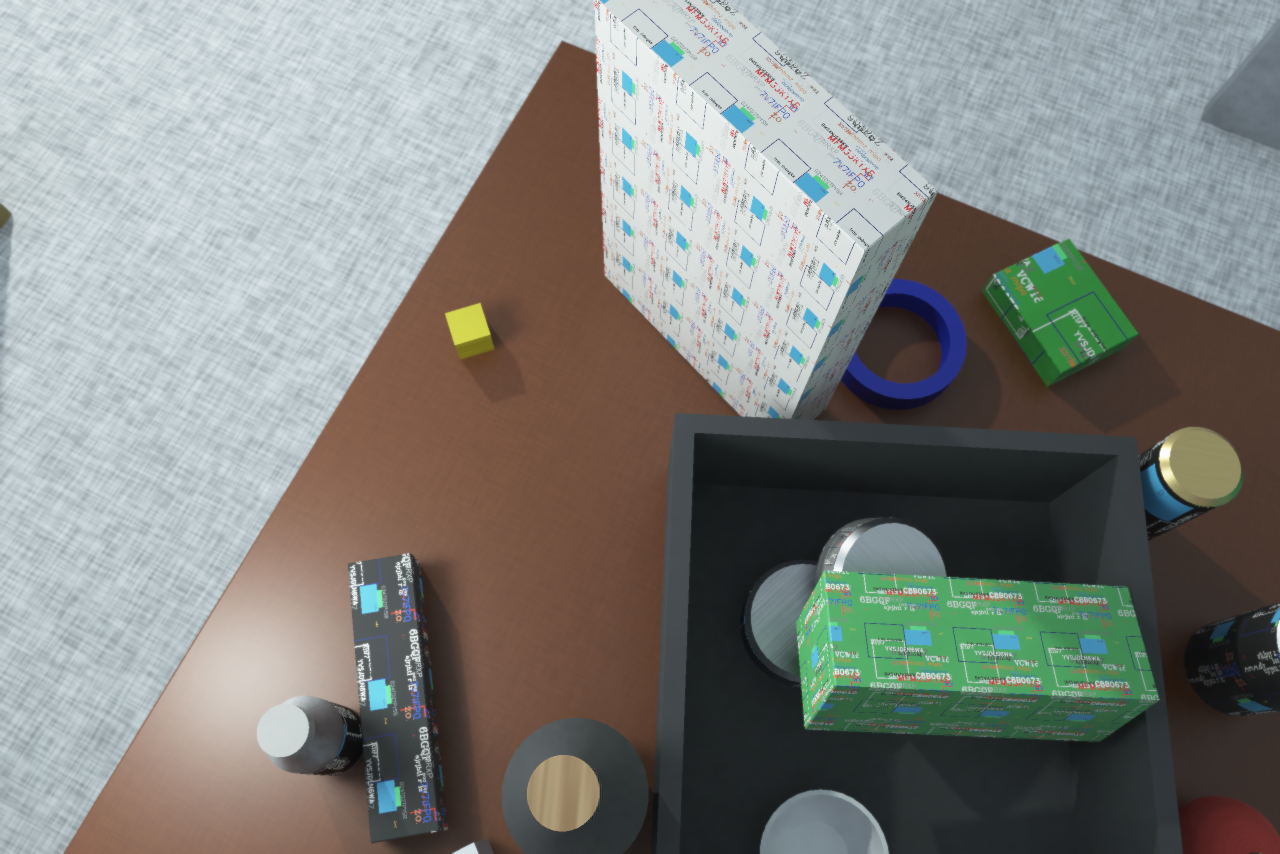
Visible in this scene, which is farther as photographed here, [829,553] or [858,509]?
[858,509]

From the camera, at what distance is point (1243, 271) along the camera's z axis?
1.72m

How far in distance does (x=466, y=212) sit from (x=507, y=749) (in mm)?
427

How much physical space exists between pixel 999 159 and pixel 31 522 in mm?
1633

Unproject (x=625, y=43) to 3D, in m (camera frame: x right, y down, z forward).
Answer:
(-0.008, -0.204, 0.561)

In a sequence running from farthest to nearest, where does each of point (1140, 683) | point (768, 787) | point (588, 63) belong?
point (588, 63)
point (768, 787)
point (1140, 683)

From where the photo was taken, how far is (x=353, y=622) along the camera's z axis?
722mm

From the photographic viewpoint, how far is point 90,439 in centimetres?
159.5

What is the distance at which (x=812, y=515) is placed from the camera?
30.88 inches

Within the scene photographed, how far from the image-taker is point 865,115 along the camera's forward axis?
1.81 m

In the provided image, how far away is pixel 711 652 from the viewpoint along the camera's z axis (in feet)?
2.46

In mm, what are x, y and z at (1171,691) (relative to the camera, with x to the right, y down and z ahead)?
(378, 188, 748)

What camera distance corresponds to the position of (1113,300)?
0.82 metres

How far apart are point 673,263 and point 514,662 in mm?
302

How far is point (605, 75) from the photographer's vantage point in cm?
60.6

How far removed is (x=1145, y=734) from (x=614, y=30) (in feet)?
1.66

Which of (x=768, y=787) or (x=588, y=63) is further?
(x=588, y=63)

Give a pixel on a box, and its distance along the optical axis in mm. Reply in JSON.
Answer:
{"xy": [396, 699], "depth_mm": 705}
